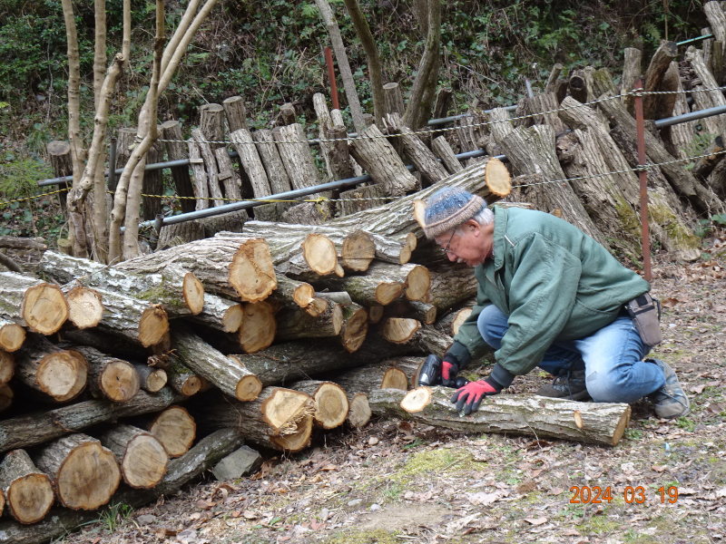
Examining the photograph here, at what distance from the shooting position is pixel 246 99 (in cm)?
1395

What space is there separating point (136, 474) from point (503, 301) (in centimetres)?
235

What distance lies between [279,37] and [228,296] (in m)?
11.2

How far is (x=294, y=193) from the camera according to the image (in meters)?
7.28

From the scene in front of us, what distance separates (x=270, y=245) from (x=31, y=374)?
175 cm

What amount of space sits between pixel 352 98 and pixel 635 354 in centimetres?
678

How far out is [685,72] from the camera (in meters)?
9.83

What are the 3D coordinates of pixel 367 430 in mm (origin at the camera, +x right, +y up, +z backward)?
(27, -1054, -4938)

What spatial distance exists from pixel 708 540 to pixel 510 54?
12.8m

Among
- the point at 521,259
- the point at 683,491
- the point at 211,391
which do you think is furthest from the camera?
the point at 211,391

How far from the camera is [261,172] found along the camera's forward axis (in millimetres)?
7668

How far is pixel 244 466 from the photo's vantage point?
466 cm

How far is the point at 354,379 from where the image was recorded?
526cm

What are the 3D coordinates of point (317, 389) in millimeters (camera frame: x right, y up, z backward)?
(-295, -757, -4777)

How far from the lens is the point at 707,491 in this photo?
3324 millimetres

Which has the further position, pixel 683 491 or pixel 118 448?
pixel 118 448

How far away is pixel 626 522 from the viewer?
3.18 metres

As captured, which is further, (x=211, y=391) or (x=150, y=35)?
(x=150, y=35)

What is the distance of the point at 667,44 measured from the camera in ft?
25.9

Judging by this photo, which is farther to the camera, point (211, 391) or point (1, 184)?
point (1, 184)

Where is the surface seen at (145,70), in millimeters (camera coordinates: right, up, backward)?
(-4054, 3766, -13836)

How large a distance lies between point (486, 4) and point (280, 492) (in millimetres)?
13125

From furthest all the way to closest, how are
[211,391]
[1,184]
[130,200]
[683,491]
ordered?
[1,184], [130,200], [211,391], [683,491]
